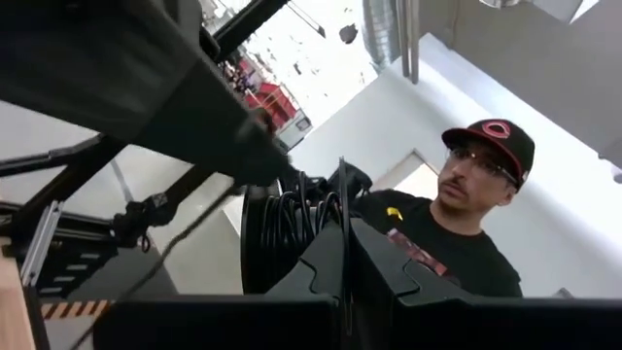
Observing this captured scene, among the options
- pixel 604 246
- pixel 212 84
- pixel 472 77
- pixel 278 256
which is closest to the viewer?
pixel 212 84

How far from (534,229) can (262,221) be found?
11.492 feet

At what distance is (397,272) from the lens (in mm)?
66

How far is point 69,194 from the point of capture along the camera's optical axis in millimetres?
594

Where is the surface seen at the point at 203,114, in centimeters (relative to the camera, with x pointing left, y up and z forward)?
(3.2, 1.8, 9.1)

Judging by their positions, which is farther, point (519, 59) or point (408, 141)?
point (408, 141)

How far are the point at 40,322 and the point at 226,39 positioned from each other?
0.578 m

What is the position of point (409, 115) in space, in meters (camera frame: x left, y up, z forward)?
(-1.106, 0.714, 3.599)

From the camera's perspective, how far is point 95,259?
2.469 feet

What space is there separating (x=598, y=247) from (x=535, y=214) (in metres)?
0.522

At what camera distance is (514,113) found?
3.180 meters

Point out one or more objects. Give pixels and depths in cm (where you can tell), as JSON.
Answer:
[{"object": "cord", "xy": [342, 210]}, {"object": "person", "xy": [457, 223], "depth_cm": 73.7}]

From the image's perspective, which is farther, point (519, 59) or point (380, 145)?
point (380, 145)

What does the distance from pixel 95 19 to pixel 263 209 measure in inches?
3.01

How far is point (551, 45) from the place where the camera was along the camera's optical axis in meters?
2.508

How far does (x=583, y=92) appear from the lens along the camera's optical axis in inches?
100.04

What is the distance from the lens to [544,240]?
9.372ft

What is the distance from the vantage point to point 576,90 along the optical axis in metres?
2.578
